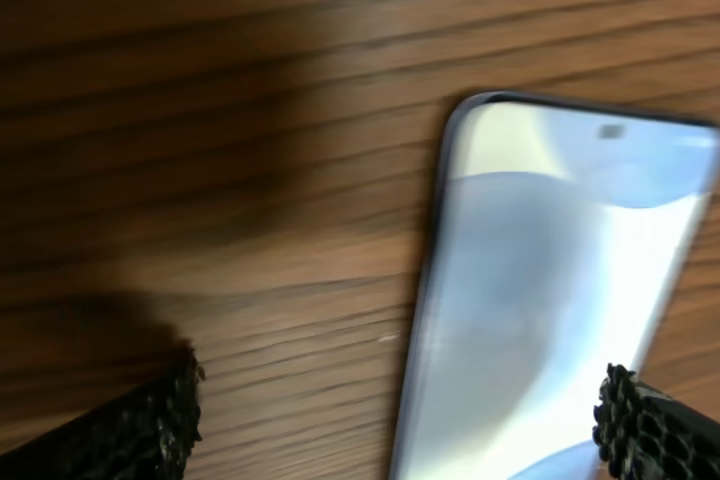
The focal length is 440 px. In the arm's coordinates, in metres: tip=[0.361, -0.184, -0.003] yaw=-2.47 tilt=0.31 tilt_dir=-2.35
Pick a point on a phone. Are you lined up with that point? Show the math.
Phone: at (576, 180)
Going straight down, the gripper lands at: (378, 351)
Gap right in the image ≈ 0.048 m
Gap up in the image ≈ 0.041 m
Image right, in the arm's axes = (cos(yaw), sin(yaw)) = (cos(-2.47), sin(-2.47)) = (-0.783, -0.622)
Image up, in the arm's axes = (-sin(yaw), cos(yaw)) = (0.622, -0.783)
Move = gap right × image right + gap up × image up = 0.048 × (-0.783, -0.622) + 0.041 × (0.622, -0.783) = (-0.012, -0.062) m
Goal = tip + move = (0.361, -0.184) + (-0.012, -0.062) = (0.349, -0.246) m
Distance to move = √((-0.012)² + (-0.062)²) = 0.063 m
Lined up (within 0.02 m)? 0.063 ≥ 0.02, so no
